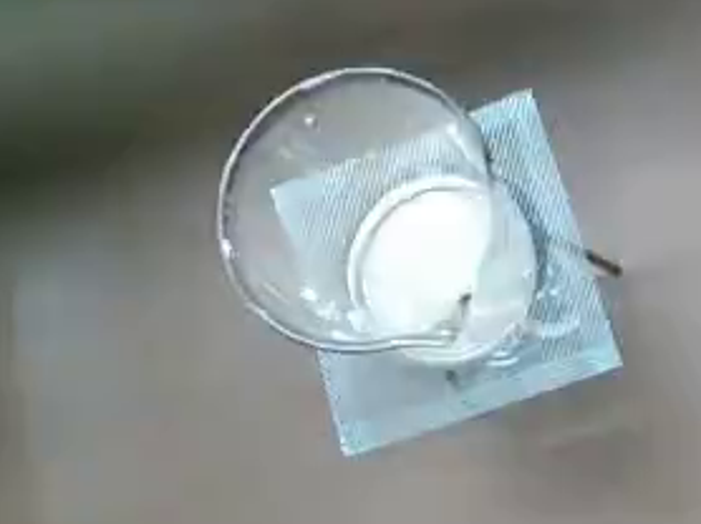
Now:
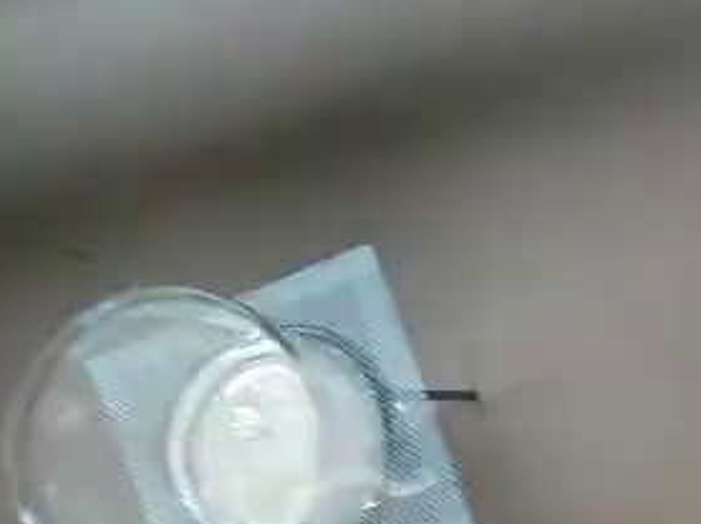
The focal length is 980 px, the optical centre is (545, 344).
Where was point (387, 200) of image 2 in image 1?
[539, 85]
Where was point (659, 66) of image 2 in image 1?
out of view
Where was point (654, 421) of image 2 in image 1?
out of view
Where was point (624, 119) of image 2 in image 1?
out of view
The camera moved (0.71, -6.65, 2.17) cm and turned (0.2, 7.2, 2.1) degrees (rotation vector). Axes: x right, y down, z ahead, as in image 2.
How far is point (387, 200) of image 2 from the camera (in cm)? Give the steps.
Same point in image 1: (539, 85)
Lens distortion: small
Corrected for the turn = (539, 85) rotated by (-0.2, -7.2, -2.1) degrees = (406, 89)
Disparity in y = 89 - 200 = -111 px
Pixels from centre = 89 - 344 = -255 px
Depth = (focal length × move down - pixels from centre × move ahead) / disparity = (980 × (-6.65) - (-255) × 2.17) / (-111) = (-6517 - (-553.35)) / (-111) = -5963.65 / (-111) = 53.7 cm
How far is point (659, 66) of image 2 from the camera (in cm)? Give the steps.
Same point in image 1: out of view, so can't triangulate
Depth ≈ 53.5 cm
